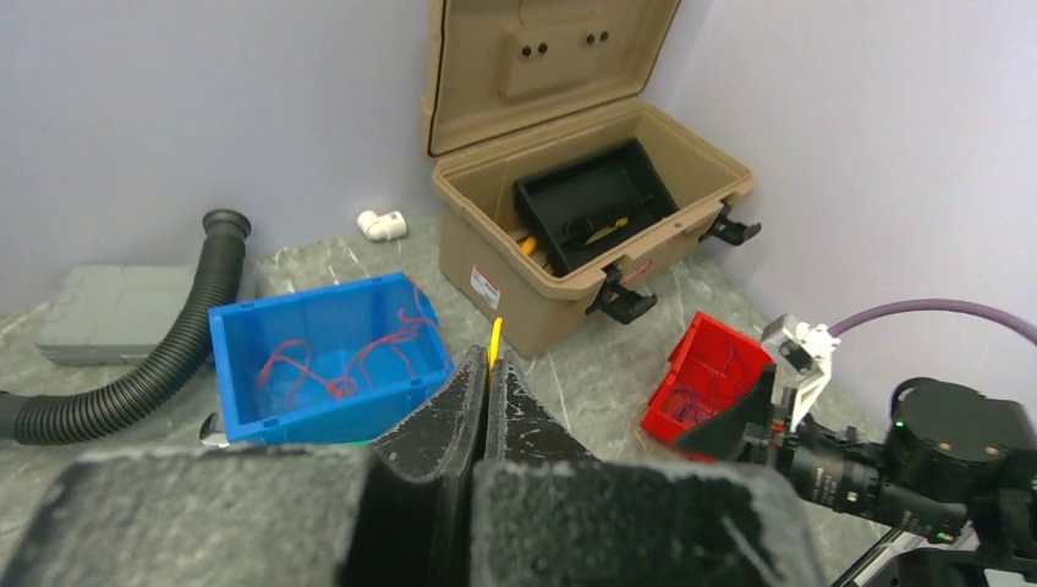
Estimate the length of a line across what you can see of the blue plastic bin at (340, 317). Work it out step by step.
Real size ≈ 23.9 cm
Opposite edges: (219, 387), (443, 344)
Apparent size = √((443 − 219)² + (387 − 344)²) = 228 px
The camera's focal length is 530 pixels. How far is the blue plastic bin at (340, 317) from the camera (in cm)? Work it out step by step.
Depth = focal length × real size / apparent size = 530 × 23.9 / 228 = 55.6 cm
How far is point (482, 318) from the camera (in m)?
0.736
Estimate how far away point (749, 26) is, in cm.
79.0
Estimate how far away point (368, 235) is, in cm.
78.1
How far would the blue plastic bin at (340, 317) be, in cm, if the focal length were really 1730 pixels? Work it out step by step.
Depth = focal length × real size / apparent size = 1730 × 23.9 / 228 = 181.3 cm
